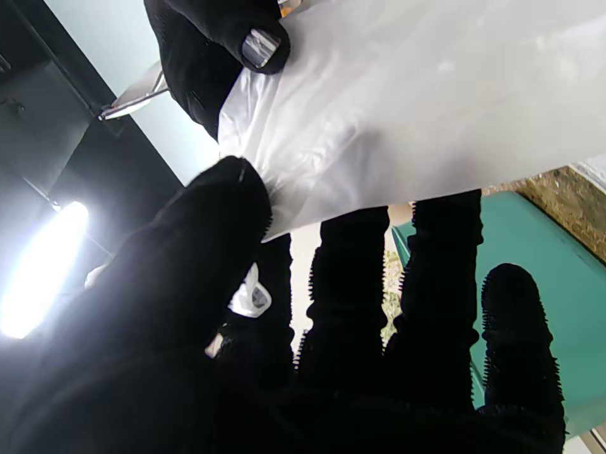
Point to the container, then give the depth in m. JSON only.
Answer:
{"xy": [579, 314], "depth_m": 0.255}

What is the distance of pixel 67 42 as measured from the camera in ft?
10.328

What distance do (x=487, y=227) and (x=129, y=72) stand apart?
364.2 cm

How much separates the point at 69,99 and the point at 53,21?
0.647 m

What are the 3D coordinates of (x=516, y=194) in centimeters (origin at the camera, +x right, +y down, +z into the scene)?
(23.6, -3.6, 37.0)

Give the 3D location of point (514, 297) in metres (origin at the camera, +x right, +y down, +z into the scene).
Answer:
(0.075, 0.025, 0.118)

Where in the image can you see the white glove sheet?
[435,106]

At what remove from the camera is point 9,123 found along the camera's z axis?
270.2 cm

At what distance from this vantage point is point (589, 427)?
27.7cm

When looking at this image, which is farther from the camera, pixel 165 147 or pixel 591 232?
pixel 165 147

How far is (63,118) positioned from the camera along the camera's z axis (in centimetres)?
307.0

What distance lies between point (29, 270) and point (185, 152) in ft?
5.048

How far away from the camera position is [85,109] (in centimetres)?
327.3

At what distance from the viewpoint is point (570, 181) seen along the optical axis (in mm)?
282

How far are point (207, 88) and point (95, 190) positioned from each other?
127.35 inches

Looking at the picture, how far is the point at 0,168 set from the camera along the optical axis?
2496 millimetres

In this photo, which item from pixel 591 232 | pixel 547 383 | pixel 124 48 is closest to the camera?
pixel 547 383

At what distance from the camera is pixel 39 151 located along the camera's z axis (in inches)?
109.62

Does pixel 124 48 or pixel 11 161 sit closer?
pixel 11 161
